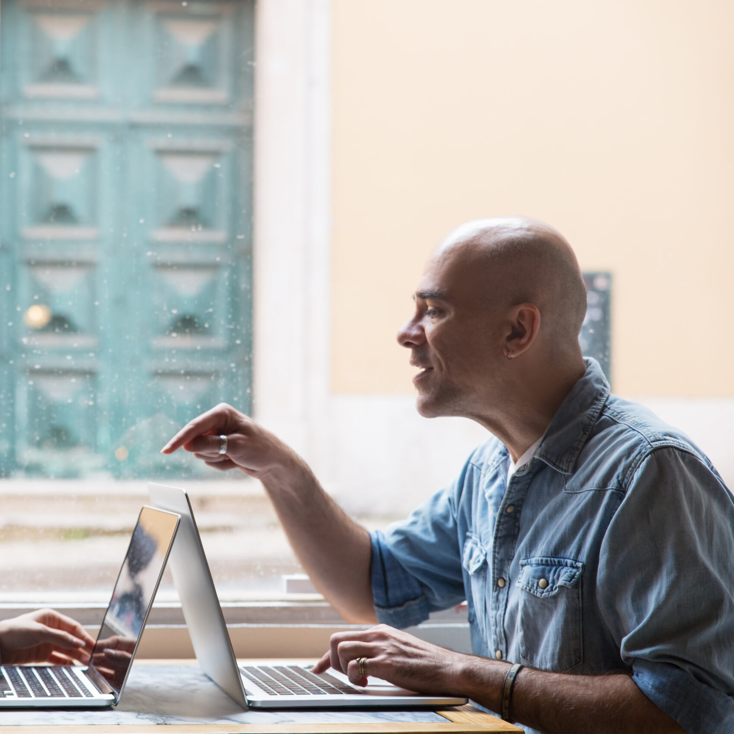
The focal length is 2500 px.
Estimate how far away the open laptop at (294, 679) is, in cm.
279.9
